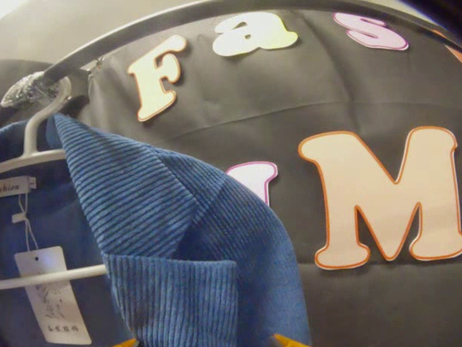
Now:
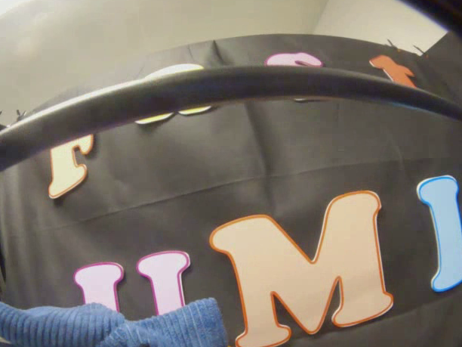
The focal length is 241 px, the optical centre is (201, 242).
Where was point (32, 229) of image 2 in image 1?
hidden
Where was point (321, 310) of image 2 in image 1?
[401, 235]
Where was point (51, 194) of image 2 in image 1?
[140, 118]
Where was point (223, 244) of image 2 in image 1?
[311, 153]
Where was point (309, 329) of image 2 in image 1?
[387, 254]
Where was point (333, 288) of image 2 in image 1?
[413, 214]
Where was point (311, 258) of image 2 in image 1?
[394, 178]
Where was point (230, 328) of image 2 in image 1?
[312, 242]
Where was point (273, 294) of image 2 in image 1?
[357, 208]
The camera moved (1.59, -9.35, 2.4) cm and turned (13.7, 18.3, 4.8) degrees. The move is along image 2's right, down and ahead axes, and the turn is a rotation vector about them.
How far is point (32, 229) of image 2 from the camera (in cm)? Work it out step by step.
Match in image 1: hidden, so can't triangulate
Estimated depth ≈ 59.0 cm
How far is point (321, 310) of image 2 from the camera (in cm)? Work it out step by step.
Match in image 1: (401, 235)
Lens distortion: too large to triangulate
Estimated depth ≈ 40.8 cm
